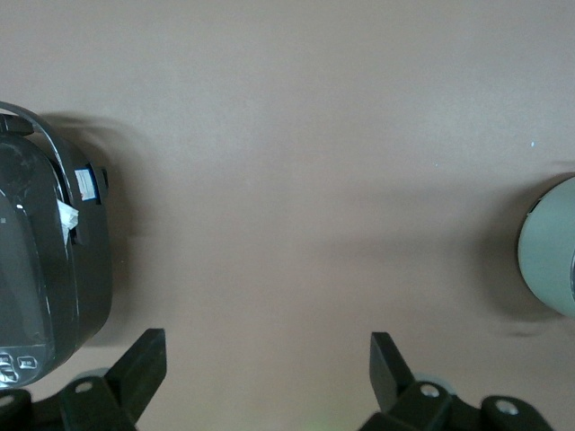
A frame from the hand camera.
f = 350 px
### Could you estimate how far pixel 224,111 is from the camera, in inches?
approximately 22.5 inches

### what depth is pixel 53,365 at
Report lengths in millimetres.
approximately 475 millimetres

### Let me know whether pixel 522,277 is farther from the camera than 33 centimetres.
yes

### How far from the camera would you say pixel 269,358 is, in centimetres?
approximately 64.7 centimetres

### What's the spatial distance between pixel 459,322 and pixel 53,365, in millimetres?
approximately 653 millimetres

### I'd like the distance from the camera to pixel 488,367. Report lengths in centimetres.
approximately 64.5 centimetres

